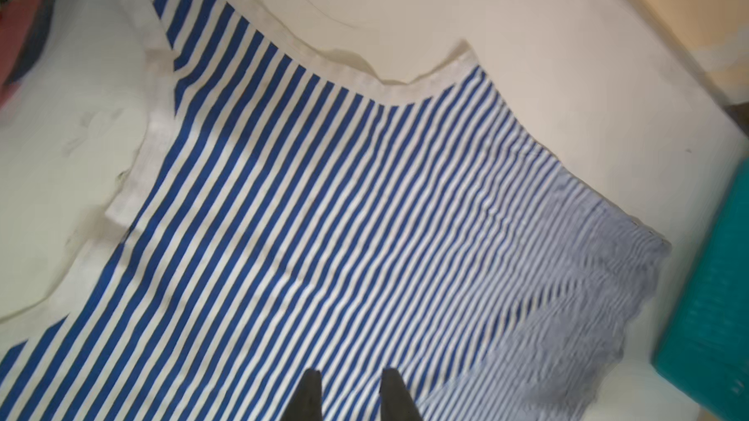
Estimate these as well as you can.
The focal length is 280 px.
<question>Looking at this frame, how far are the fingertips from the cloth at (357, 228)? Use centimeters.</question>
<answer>12 cm</answer>
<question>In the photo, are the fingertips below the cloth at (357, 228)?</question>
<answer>yes</answer>
